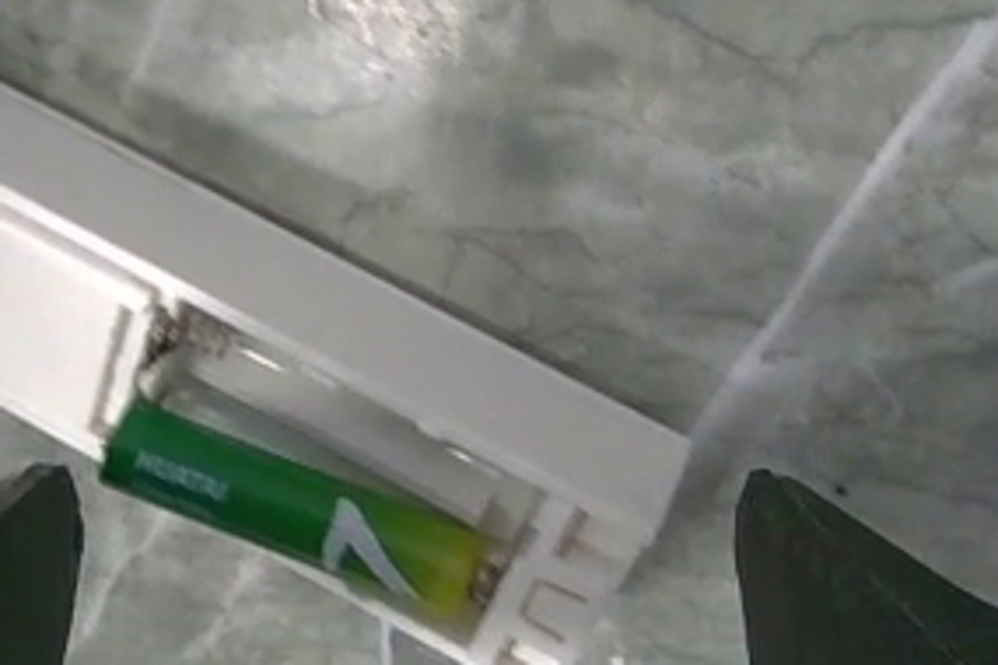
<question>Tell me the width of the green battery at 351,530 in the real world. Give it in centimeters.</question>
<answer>1.0 centimeters.</answer>
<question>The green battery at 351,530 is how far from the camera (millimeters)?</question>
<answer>151 millimeters.</answer>
